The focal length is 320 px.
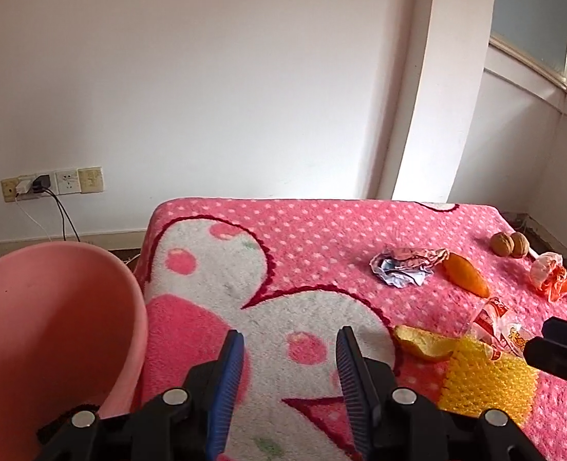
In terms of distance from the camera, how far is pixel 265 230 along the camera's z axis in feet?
1.109

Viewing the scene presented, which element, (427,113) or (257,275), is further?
(427,113)

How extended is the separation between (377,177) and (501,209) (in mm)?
999

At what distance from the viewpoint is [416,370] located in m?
0.207

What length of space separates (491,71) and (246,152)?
1.134 m

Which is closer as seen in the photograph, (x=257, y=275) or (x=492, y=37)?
(x=257, y=275)

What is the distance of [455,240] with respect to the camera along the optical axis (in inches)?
14.76

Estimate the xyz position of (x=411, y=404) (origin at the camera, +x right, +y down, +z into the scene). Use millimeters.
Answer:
(34, 45, 69)

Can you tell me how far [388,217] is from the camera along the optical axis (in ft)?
1.279

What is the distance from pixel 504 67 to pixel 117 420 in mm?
1641

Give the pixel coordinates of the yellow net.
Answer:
(488, 380)

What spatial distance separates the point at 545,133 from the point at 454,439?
2.004m

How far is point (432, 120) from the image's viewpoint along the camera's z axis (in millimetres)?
928

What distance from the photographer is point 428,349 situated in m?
0.213

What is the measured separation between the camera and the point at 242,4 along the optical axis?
2.391ft

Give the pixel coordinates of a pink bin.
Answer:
(26, 354)

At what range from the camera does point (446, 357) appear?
0.207 m

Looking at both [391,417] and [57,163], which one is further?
[57,163]

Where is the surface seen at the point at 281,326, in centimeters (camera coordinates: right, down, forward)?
(-0.2, 7.4, 23.6)
